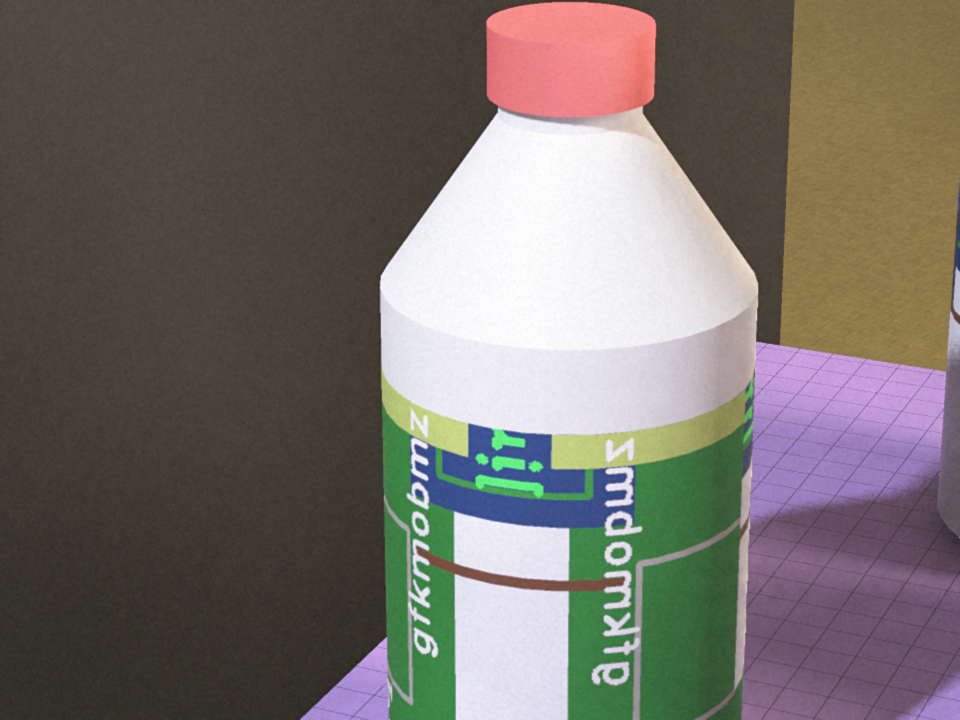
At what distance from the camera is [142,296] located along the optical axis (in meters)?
0.862

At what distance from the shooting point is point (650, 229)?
447mm

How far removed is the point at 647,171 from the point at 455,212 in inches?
1.38

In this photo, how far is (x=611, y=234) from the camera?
17.47 inches

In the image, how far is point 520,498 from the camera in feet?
1.477

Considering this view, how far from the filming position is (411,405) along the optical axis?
45.9cm

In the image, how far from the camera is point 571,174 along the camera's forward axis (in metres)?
0.445

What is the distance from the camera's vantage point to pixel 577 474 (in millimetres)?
447

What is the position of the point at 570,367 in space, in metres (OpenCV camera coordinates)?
(0.016, 0.001, 0.440)

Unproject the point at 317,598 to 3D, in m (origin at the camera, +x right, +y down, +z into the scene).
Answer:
(-0.062, 0.091, 0.973)

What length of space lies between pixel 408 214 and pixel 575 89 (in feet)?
1.708

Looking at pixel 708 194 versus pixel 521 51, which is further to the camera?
pixel 708 194

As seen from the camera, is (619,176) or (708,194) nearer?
(619,176)

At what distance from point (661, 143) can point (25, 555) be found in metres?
0.443

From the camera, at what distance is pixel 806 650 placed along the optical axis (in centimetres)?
57.1

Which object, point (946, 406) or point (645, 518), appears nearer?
point (645, 518)

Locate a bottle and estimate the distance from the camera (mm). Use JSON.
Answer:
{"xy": [567, 405], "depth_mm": 442}

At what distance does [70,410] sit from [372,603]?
0.195 meters
